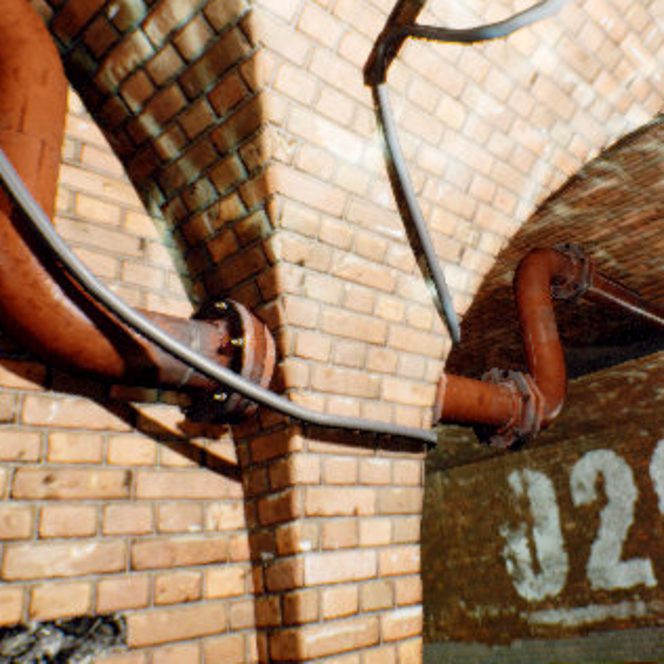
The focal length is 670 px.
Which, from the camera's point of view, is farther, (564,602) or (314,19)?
(564,602)

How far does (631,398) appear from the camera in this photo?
32.7ft

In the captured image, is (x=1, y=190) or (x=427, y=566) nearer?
(x=1, y=190)

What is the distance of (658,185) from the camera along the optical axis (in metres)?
4.25

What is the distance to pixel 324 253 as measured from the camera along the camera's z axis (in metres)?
2.17

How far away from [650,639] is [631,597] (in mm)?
611

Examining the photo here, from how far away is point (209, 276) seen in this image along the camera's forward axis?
91.1 inches

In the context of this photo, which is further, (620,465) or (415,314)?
(620,465)

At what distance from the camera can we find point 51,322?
6.02 ft

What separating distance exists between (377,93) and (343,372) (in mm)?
917

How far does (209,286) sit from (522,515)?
11.1 metres

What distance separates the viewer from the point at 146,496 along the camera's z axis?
2060 millimetres

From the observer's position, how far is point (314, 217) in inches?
83.7

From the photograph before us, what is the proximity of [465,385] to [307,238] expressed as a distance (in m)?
1.16

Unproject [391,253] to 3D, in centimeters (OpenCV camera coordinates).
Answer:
(22, -29, 236)

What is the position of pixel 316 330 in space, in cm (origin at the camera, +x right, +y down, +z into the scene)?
(-4, -1, 218)

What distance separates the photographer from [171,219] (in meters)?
2.35

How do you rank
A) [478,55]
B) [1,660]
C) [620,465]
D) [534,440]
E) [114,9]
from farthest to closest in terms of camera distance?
[534,440] > [620,465] > [478,55] > [114,9] > [1,660]

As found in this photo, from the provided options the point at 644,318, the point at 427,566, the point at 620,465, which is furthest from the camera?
the point at 427,566

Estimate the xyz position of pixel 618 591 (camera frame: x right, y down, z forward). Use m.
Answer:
(4.60, 4.10, 10.55)

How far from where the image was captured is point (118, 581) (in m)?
1.95

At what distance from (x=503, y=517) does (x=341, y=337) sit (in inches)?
439

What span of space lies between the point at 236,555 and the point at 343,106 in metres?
1.42
